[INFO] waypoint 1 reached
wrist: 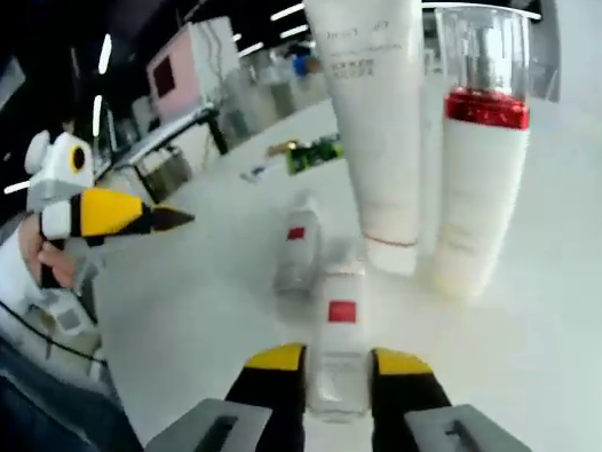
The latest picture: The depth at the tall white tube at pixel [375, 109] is 0.101 meters.
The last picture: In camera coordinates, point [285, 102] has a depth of 3.173 meters.
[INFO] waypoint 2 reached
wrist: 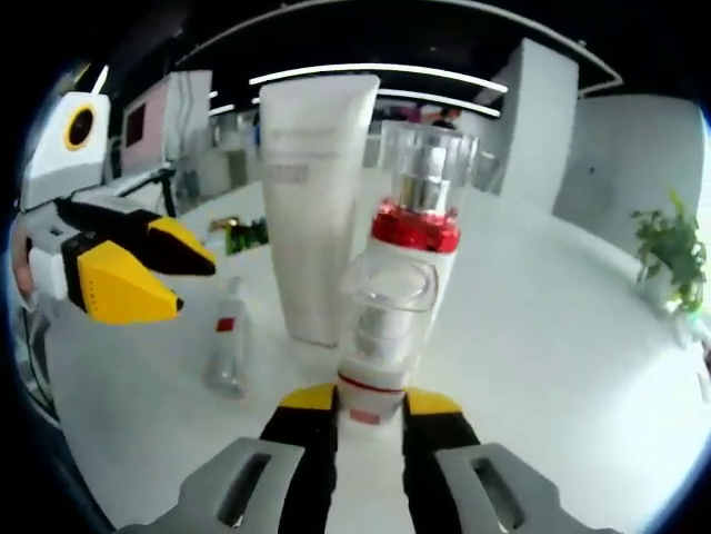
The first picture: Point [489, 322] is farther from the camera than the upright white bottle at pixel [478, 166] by 0.034 meters.
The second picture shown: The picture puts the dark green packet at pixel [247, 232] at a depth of 0.350 meters.
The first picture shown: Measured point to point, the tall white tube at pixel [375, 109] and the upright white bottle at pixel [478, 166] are 0.054 meters apart.
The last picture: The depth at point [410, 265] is 0.087 meters.
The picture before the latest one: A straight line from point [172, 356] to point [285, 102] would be 3.546 meters long.
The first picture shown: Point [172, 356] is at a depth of 0.168 meters.
